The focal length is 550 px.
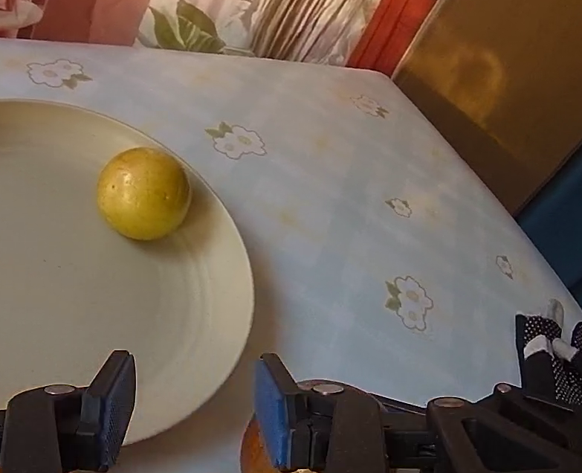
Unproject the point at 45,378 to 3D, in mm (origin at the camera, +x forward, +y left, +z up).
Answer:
(209, 100, -60)

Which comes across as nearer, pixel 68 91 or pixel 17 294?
pixel 17 294

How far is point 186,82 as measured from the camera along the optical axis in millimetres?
419

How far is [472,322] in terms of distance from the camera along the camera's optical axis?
15.27 inches

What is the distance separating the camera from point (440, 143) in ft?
1.868

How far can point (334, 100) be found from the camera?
519 mm

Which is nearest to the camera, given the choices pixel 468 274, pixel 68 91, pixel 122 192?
pixel 122 192

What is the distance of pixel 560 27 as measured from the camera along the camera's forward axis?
69.4 cm

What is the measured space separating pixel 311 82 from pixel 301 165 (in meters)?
0.152

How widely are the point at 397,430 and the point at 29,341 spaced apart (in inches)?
6.91

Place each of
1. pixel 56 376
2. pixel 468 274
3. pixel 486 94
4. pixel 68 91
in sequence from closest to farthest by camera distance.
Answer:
1. pixel 56 376
2. pixel 68 91
3. pixel 468 274
4. pixel 486 94

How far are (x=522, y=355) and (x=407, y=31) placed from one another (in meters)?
0.499

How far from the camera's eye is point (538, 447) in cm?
8.2

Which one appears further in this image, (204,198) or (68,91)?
(68,91)

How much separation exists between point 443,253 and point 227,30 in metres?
0.355

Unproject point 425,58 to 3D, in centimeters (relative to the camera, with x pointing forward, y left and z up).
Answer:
(75.7, -19.9, 25.1)

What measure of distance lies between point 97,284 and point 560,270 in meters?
0.773

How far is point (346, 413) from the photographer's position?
97mm

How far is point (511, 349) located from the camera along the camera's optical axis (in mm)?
392

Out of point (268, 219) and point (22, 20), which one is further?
point (22, 20)

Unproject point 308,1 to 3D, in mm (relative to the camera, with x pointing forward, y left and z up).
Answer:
(610, -28, 272)

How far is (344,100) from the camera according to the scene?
0.529 metres

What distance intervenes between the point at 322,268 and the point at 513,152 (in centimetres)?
61.4
